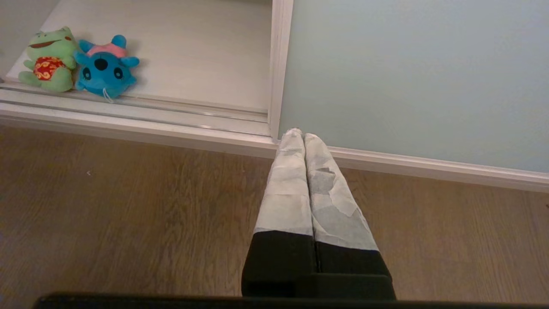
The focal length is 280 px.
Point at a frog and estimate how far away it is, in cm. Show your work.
Location: (52, 47)
Opposite edges: (44, 88), (53, 31)
Size in the image = sqrt((53 - 44)**2 + (88 - 31)**2) = 58 px
True size ~ 15.8 cm
Depth = focal length * true size / size in the image = 280 * 15.8 / 58 = 76.3 cm
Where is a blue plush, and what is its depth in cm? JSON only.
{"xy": [105, 78], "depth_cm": 68.7}
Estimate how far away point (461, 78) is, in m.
0.48
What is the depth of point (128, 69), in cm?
79.4
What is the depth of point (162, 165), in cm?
76.5
